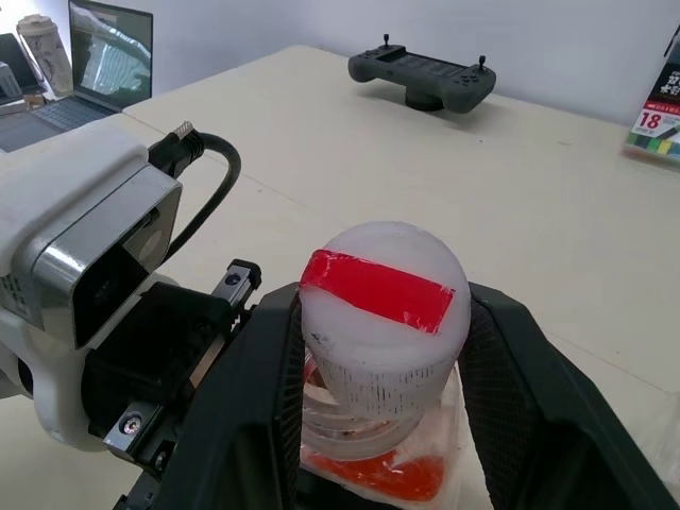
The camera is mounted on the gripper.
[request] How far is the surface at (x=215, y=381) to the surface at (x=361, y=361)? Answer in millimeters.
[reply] 26 mm.
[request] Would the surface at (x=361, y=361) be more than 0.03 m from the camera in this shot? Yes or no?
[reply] Yes.
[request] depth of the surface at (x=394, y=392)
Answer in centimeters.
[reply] 7.9 cm.
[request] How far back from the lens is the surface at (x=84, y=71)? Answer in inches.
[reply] 41.0 in.
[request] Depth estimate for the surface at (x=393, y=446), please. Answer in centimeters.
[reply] 11.9 cm.
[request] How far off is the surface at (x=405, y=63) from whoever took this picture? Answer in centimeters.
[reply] 59.4 cm.
